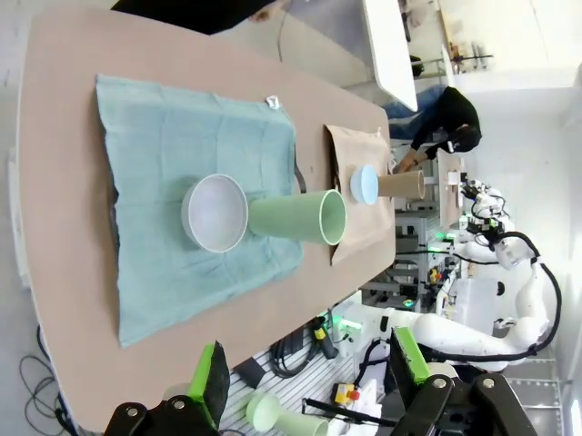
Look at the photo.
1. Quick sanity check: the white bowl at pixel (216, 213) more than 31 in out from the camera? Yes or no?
No.
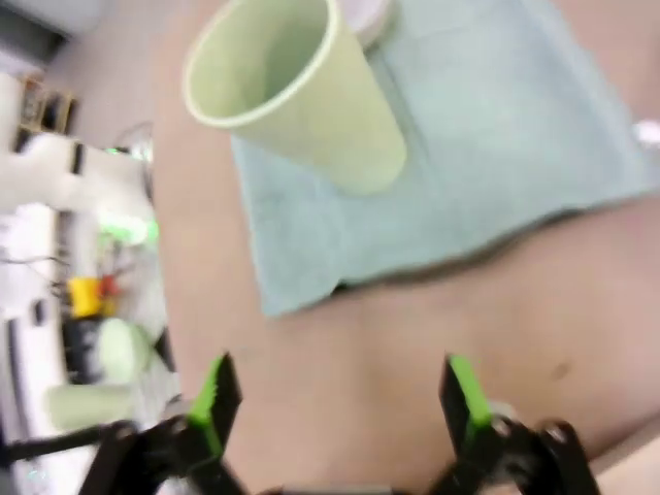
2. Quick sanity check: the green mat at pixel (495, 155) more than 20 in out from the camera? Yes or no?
No.
